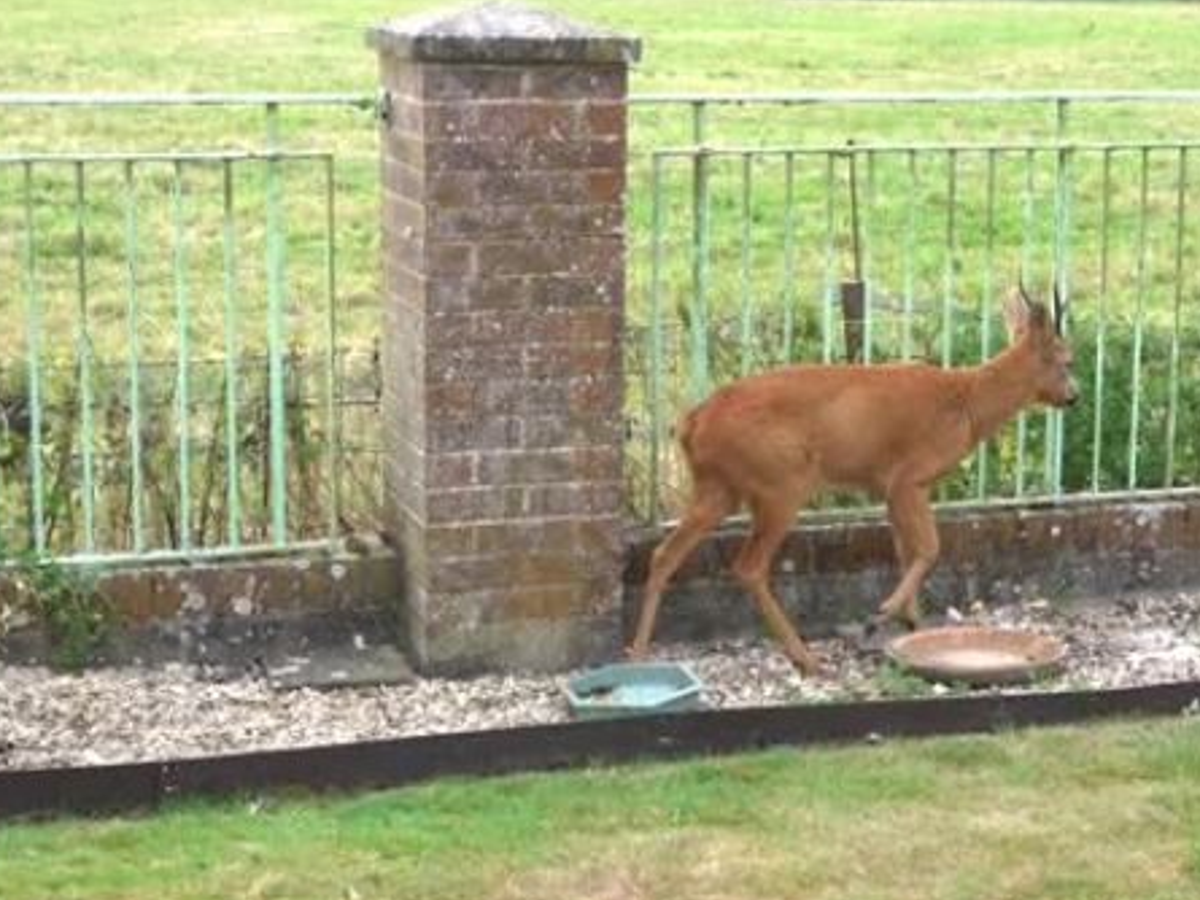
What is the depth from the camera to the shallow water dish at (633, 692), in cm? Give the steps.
Edges: (563, 693), (701, 681)
Actual size parallel to the image plane ≈ 37.6 cm
Size in pixels = √((701 − 563)² + (693 − 681)²) = 139 px
Focal length ≈ 2470 px
Depth = focal length × actual size ÷ size in pixels = 2470 × 37.6 ÷ 139 = 668.1 cm
